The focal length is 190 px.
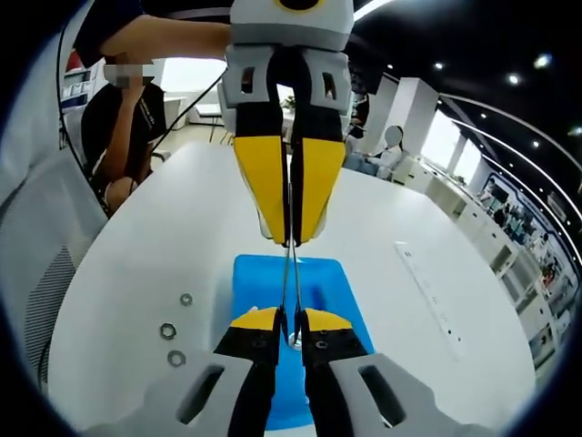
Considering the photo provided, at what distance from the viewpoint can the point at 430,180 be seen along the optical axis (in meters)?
2.343

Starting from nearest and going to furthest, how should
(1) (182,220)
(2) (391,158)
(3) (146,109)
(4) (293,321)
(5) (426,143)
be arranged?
(4) (293,321) → (1) (182,220) → (3) (146,109) → (2) (391,158) → (5) (426,143)

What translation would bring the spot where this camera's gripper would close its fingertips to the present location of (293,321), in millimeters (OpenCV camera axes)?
(-3, 51, 74)

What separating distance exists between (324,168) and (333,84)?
60 millimetres

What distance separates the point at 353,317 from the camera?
175 millimetres

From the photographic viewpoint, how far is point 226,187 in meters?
0.400

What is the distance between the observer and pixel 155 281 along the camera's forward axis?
18.4cm

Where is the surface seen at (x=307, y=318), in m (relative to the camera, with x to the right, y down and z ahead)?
(0.008, 0.052, 0.096)

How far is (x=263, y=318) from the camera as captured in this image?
0.295ft

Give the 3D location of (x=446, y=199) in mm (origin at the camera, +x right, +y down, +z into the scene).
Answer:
(2485, -376, 2378)

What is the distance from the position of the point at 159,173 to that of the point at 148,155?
1.651 ft

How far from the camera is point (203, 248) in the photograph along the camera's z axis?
0.822 feet

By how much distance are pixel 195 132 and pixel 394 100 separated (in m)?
4.436

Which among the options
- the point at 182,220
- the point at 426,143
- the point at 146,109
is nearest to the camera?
the point at 182,220

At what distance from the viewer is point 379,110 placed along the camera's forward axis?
360.2 cm

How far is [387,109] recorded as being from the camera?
11.723ft

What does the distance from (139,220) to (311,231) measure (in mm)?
312

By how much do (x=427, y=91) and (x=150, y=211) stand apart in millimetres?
4841

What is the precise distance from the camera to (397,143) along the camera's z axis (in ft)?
6.405

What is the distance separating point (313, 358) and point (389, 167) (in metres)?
2.432

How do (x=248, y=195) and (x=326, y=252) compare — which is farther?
(x=248, y=195)

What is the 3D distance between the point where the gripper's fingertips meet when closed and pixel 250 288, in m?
0.108

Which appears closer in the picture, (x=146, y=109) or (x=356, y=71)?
(x=146, y=109)

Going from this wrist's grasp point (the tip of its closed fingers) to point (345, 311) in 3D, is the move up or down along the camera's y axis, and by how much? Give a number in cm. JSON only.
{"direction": "down", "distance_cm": 3.5}

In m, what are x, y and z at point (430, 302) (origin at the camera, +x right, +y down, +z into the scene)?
(0.256, 0.148, 0.268)

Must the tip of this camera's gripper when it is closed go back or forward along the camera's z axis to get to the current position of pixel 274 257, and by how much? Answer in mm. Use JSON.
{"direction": "forward", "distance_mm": 76}

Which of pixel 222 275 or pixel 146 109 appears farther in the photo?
pixel 146 109
